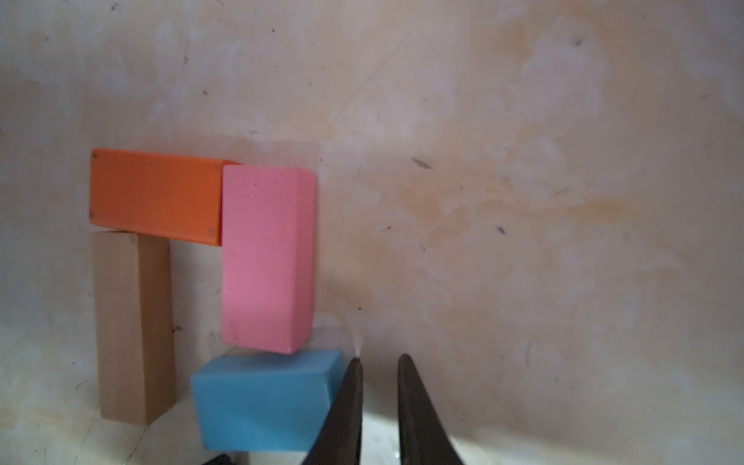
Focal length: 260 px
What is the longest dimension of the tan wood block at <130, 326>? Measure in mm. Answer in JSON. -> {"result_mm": 74}
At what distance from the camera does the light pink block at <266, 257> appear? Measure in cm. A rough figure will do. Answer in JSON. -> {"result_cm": 9}
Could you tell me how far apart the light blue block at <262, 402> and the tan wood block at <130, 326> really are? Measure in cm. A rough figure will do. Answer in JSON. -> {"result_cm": 6}
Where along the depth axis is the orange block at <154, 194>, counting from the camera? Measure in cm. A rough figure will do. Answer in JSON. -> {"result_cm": 10}
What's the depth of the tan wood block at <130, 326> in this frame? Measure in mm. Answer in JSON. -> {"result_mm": 106}
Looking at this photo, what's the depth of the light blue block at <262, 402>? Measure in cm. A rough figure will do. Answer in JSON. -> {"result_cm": 9}
